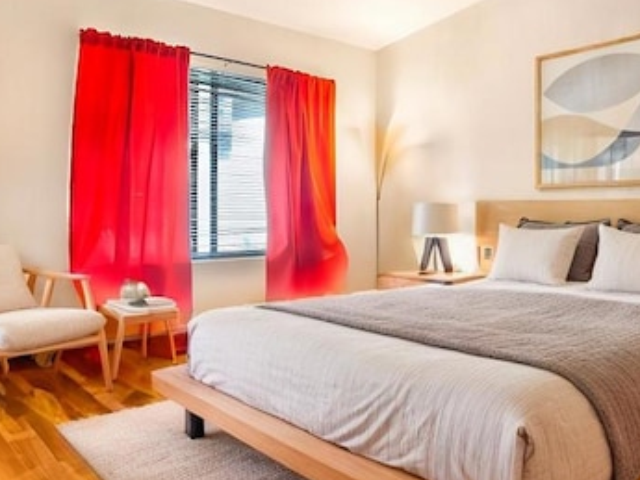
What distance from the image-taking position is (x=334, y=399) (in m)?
1.75

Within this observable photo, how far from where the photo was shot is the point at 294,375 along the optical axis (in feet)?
6.30

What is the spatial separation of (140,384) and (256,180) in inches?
76.0

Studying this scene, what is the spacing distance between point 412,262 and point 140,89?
2.72 m

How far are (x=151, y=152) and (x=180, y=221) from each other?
53 cm

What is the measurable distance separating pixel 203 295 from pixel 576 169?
2.84m

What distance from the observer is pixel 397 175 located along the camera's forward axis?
16.4 feet

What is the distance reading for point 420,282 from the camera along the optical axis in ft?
13.0

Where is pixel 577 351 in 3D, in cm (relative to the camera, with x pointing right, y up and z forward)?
(79, -34, 168)

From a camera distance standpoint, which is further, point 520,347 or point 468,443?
point 520,347

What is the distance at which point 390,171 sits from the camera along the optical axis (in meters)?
5.07

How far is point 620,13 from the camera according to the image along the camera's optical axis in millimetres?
3392

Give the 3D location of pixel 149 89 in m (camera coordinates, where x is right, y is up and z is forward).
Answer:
(-1.19, 1.05, 3.74)

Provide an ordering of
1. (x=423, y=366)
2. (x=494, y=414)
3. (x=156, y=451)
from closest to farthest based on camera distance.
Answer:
(x=494, y=414), (x=423, y=366), (x=156, y=451)

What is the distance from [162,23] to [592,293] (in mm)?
3349

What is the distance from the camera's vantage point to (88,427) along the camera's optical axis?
2.54m

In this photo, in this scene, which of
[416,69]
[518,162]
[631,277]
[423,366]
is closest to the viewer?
[423,366]

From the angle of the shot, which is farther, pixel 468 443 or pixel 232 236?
pixel 232 236

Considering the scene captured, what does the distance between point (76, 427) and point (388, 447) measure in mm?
1629

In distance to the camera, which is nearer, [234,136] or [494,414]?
[494,414]

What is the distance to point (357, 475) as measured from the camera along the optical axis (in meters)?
1.58

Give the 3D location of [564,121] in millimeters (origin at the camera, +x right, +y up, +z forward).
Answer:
(1676, 819, 3682)

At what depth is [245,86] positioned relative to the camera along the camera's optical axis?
14.4 feet
